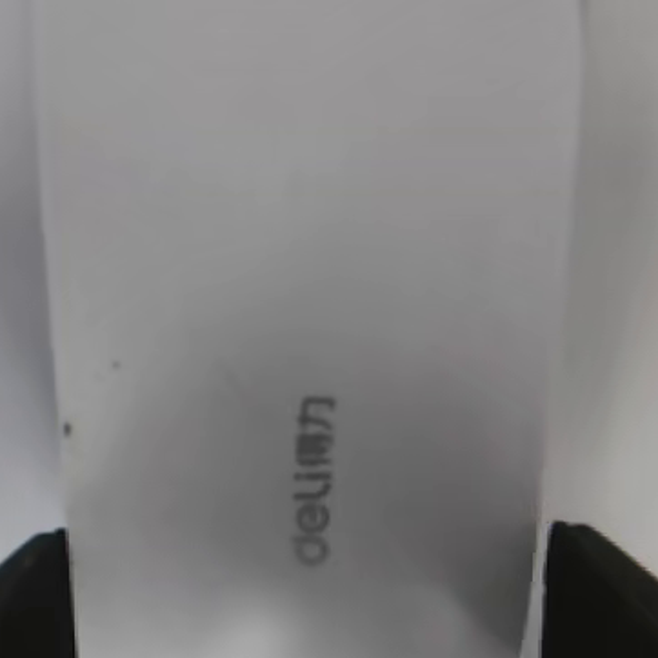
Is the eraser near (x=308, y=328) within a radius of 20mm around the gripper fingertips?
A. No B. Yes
A
